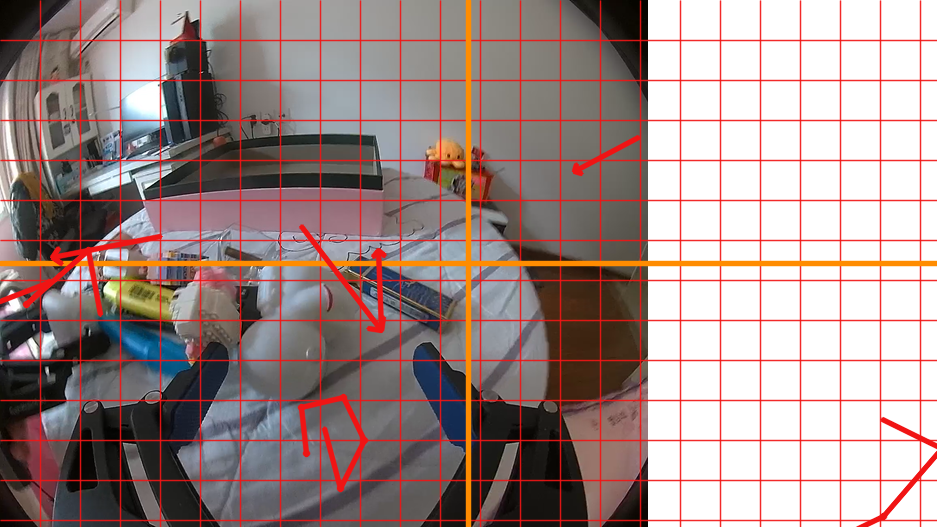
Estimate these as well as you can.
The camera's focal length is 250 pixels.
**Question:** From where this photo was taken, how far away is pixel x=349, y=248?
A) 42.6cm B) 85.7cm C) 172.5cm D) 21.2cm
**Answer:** D) 21.2cm

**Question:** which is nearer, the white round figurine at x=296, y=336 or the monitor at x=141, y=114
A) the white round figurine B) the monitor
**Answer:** A) the white round figurine

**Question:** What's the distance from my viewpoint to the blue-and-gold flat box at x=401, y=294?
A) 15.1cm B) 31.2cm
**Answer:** A) 15.1cm

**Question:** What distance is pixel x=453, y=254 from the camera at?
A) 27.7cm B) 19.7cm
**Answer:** B) 19.7cm

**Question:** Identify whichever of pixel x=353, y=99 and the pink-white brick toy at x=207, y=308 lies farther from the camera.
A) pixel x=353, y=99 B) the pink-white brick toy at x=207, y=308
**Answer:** A) pixel x=353, y=99

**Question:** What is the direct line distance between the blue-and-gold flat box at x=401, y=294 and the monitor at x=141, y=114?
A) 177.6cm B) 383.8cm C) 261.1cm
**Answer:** A) 177.6cm

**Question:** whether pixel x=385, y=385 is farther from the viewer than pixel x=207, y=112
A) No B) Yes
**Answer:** A) No

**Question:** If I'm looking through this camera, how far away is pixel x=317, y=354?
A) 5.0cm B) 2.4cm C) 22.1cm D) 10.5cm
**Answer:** D) 10.5cm

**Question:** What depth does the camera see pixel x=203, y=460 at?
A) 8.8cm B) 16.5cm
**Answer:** A) 8.8cm

